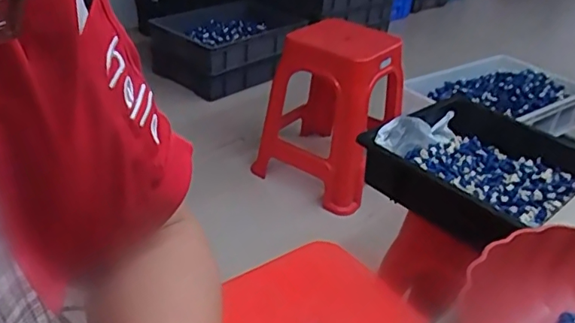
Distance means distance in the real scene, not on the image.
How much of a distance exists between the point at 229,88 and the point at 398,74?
28.42 inches

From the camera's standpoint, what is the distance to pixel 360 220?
1699mm

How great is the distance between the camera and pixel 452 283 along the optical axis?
0.873m

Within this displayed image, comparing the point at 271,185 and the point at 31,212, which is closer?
the point at 31,212

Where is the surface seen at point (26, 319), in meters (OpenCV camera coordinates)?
(-0.107, 0.065, 0.225)

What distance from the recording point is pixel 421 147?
39.85 inches

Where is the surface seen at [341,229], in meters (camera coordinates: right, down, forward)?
(0.165, 0.208, 1.680)

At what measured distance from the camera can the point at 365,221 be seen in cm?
168.7

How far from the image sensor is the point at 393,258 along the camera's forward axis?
1001 millimetres

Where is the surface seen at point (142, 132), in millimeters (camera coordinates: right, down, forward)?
(-78, -16, 294)

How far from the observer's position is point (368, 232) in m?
1.654

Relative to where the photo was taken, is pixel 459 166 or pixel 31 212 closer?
pixel 31 212

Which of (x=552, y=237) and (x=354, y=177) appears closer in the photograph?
(x=552, y=237)

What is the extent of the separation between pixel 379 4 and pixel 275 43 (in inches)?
30.98

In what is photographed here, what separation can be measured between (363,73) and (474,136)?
0.506 meters

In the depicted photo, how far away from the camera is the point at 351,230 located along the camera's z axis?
1.665 meters

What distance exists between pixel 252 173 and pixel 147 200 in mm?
1504

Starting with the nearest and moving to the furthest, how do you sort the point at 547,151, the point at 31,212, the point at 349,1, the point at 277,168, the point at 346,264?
1. the point at 31,212
2. the point at 346,264
3. the point at 547,151
4. the point at 277,168
5. the point at 349,1

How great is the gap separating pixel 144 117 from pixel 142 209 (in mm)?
50

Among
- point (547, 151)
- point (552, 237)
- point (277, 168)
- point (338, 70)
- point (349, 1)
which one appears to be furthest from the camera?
point (349, 1)

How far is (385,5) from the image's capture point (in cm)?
278.3

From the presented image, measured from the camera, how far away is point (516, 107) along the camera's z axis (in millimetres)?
1942

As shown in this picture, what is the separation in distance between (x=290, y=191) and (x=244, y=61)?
674mm
